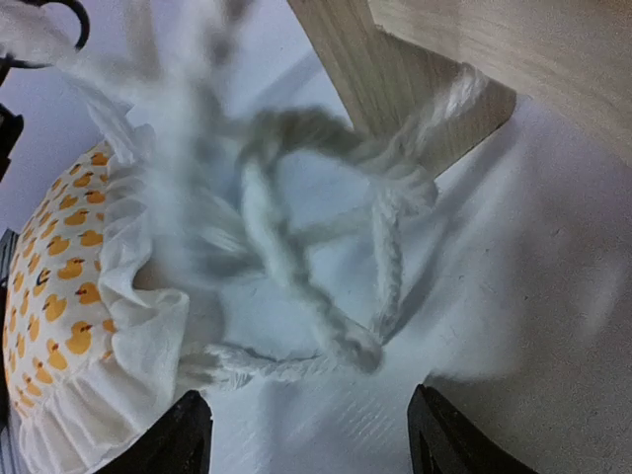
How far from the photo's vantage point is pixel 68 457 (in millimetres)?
134

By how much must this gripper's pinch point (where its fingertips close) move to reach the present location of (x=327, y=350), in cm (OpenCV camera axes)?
(0.6, -1.0, 2.7)

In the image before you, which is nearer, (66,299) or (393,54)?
(393,54)

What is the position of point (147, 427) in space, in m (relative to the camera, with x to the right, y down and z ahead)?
(-0.064, 0.075, 0.110)

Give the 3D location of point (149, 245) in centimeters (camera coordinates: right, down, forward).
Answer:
(-7.1, 0.3, 14.1)

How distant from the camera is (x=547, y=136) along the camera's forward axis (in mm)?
118

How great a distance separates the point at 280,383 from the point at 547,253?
109 millimetres

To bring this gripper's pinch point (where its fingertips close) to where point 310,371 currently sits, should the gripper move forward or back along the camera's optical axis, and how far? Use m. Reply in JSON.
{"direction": "forward", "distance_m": 0.025}

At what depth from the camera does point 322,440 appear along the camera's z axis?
0.104 m

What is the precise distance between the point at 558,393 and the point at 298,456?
0.090 meters

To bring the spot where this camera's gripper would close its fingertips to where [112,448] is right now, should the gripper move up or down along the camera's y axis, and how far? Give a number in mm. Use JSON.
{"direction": "down", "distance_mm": 59}

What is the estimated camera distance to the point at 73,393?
124 mm

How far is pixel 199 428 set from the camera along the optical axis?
0.277ft

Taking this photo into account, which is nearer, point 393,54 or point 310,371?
point 393,54

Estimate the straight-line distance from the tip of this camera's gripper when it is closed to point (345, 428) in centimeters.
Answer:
2.0

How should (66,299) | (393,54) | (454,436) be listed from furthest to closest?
(66,299)
(393,54)
(454,436)

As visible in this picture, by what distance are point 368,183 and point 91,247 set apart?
149 millimetres

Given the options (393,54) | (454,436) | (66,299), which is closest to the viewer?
(454,436)

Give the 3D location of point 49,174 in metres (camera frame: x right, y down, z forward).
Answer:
(-0.353, -0.087, 0.365)

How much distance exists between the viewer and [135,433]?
127mm

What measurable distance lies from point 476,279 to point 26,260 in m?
0.242

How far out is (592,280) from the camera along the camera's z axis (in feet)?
0.284

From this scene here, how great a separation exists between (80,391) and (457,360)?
0.527ft

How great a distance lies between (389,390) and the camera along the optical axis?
0.341 ft

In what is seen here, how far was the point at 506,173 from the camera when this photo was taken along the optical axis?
0.120 metres

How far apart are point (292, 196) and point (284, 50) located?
164mm

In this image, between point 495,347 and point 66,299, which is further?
point 66,299
